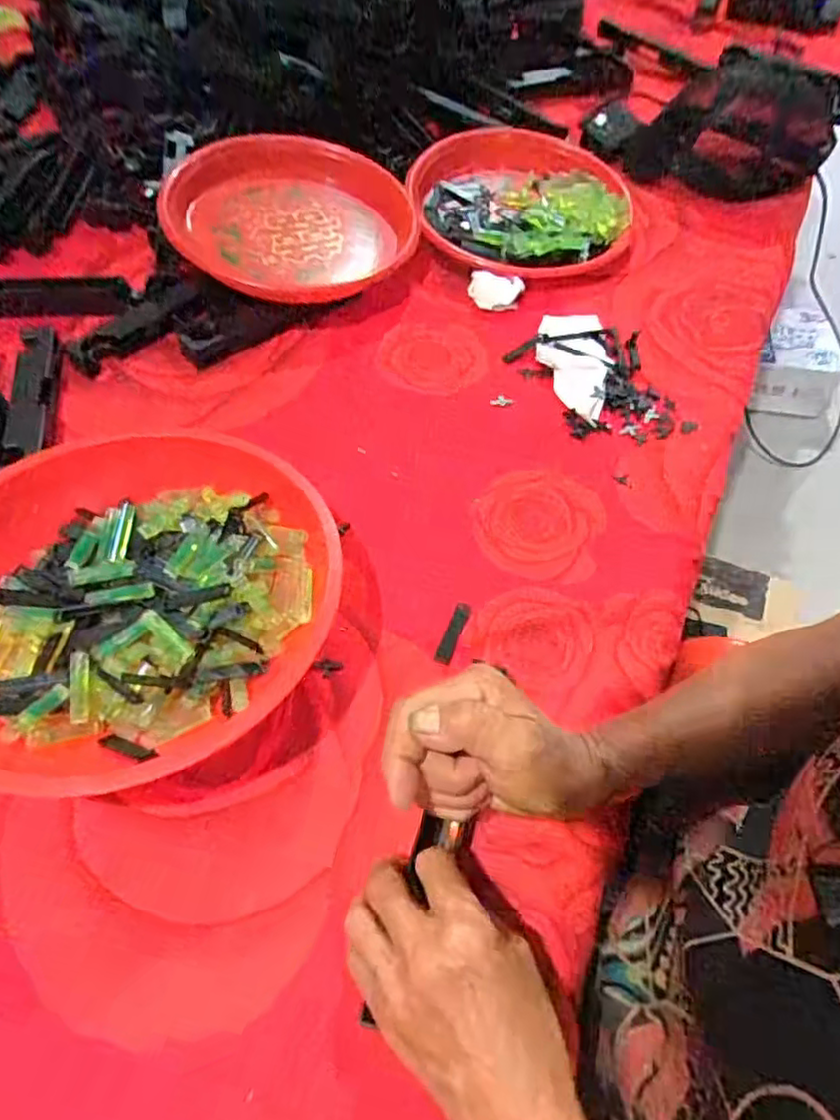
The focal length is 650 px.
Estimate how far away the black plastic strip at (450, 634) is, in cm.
44.5
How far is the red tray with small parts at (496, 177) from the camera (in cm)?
73.3
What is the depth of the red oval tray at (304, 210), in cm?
67.2
